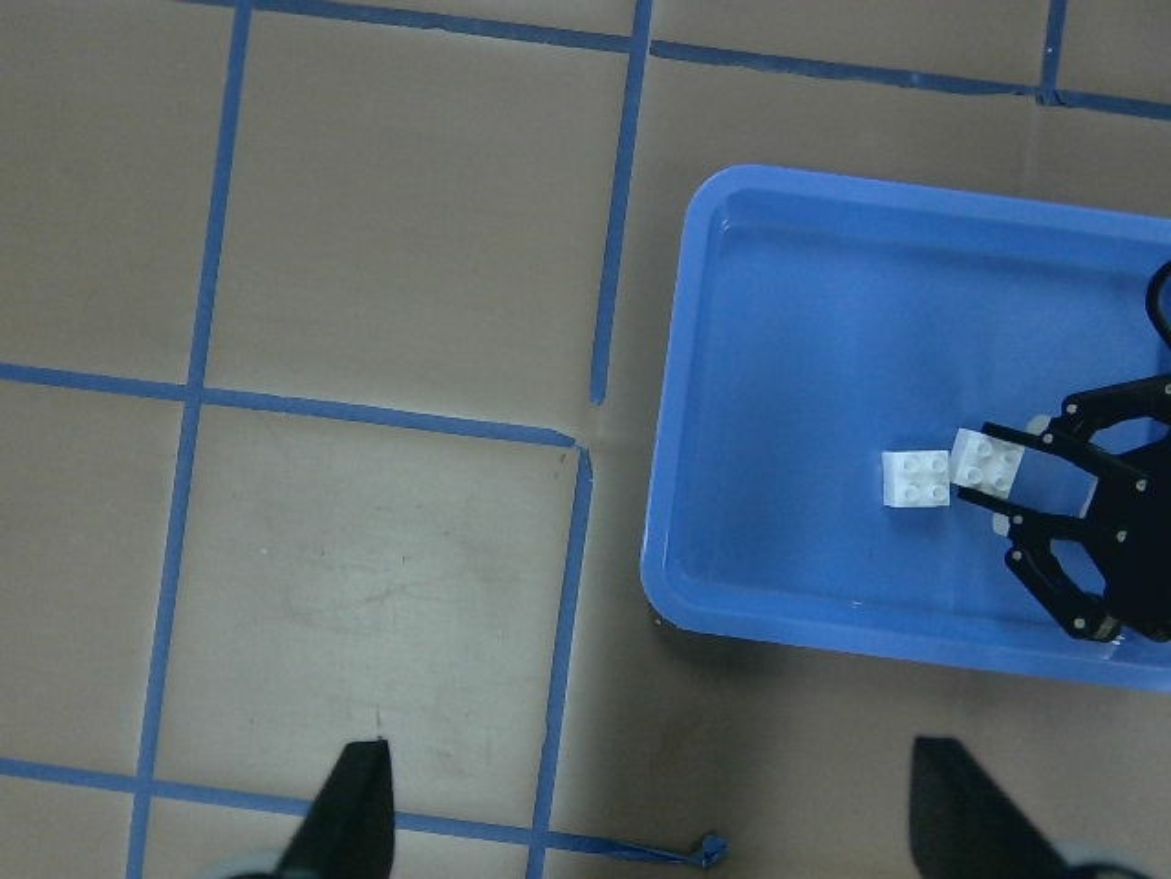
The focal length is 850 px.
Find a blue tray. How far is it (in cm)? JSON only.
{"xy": [860, 319], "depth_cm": 50.9}
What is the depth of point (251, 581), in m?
0.514
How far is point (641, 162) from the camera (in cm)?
51.3
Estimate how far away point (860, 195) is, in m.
0.480
